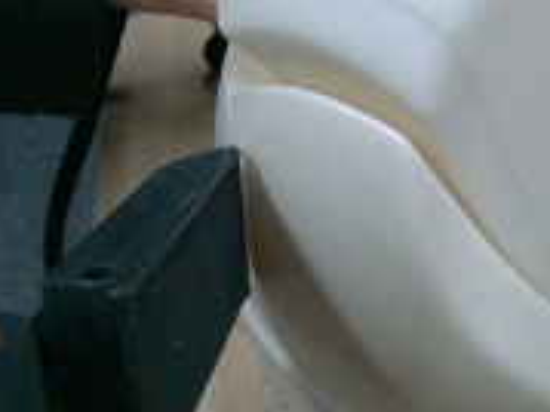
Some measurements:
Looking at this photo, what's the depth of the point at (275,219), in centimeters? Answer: about 8.9 cm
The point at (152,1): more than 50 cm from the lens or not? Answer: nope
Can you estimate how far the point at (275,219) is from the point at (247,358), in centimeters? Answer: about 19.5 cm
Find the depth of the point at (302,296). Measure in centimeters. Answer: about 9.0 cm
